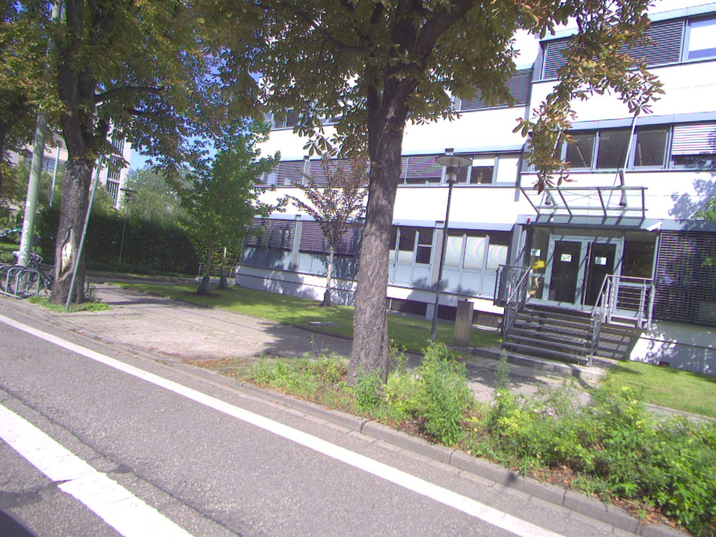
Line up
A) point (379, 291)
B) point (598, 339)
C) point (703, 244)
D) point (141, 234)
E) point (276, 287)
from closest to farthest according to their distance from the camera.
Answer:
point (379, 291), point (598, 339), point (703, 244), point (276, 287), point (141, 234)

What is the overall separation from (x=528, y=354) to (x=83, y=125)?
464 inches

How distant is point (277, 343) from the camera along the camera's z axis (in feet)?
29.9

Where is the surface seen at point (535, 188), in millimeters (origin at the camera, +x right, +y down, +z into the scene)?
(2025, -883, 4950)

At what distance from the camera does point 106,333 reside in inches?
329

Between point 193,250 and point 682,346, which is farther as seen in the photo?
point 193,250

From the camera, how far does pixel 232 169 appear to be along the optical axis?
1731cm

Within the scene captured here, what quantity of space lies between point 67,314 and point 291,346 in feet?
16.0

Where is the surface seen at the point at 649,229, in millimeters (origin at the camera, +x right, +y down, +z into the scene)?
(8491, -1092, 12412)

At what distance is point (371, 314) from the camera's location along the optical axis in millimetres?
5620

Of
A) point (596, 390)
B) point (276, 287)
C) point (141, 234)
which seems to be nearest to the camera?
point (596, 390)

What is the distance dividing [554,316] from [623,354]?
88.3 inches

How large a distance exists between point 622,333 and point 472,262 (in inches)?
247

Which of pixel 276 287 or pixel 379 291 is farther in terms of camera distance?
pixel 276 287

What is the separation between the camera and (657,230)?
12.7 m

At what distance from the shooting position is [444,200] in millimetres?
18585

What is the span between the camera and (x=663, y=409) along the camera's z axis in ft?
22.9

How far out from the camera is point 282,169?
24.7 metres

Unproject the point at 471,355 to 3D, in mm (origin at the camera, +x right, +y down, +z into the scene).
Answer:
(2656, 1948, 10150)

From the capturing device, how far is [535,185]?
4937 millimetres

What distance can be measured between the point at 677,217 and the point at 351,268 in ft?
43.2

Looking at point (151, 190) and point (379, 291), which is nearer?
point (379, 291)

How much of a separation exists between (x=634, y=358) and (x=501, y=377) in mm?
7143
